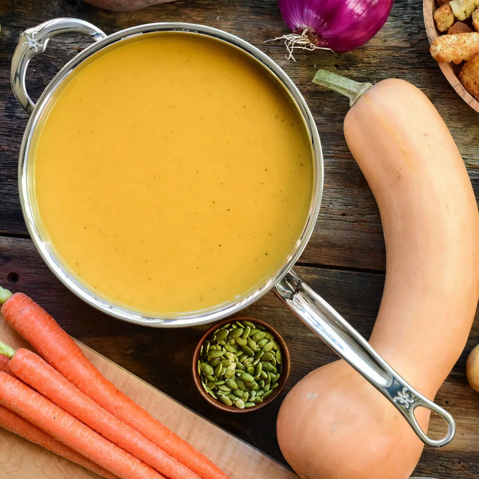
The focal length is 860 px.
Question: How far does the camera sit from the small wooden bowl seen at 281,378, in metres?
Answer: I'd estimate 0.732m.

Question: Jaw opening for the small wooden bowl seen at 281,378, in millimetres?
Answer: Close to 81mm.

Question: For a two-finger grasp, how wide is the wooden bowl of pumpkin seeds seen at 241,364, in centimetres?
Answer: Somewhere near 8.0cm.

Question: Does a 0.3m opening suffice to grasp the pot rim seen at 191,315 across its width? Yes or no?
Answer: Yes.

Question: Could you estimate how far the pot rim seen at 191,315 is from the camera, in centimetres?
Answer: Roughly 66.3cm.

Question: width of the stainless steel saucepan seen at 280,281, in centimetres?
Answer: Maybe 20.5cm.

